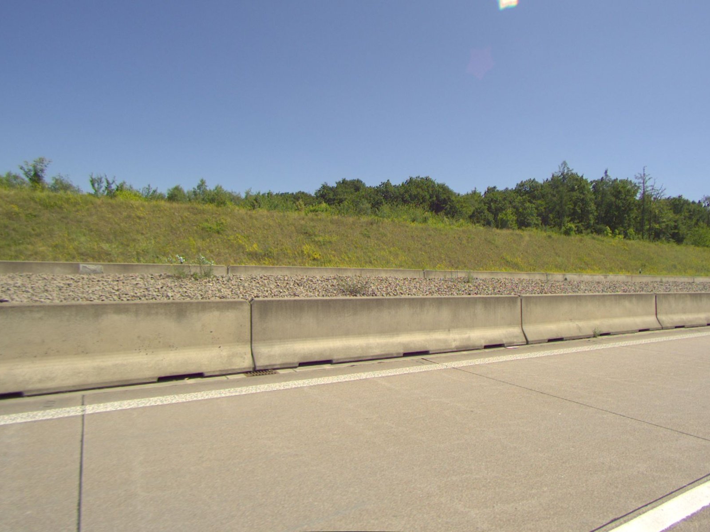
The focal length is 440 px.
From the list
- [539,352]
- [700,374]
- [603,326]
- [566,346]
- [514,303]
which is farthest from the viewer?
[603,326]

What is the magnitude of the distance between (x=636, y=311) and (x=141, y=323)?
41.4 feet

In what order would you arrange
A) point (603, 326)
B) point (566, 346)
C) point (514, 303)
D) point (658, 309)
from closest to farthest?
point (566, 346)
point (514, 303)
point (603, 326)
point (658, 309)

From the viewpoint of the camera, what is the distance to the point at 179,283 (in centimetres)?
817

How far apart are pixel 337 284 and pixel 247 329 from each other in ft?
10.9

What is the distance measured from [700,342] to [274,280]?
31.1ft

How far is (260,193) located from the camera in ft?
220

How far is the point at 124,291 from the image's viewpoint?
283 inches

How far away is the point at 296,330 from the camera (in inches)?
272

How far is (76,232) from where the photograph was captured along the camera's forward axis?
27584mm

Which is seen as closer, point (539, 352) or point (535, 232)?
point (539, 352)

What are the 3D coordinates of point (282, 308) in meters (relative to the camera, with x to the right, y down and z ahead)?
(-1.12, 0.63, 6.77)

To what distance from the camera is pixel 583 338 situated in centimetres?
1003

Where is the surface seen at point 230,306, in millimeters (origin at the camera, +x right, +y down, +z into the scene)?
(-1824, 569, 6388)

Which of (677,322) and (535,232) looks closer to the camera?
(677,322)

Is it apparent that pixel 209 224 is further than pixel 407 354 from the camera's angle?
Yes

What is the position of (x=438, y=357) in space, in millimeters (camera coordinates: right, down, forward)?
(1420, 1506, 7419)

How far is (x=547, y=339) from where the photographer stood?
963 centimetres

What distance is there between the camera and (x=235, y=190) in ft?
238

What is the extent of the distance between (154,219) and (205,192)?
40.7 metres

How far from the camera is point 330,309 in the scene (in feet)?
23.8

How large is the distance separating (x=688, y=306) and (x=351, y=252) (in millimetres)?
25549

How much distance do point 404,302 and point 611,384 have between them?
3.45 metres
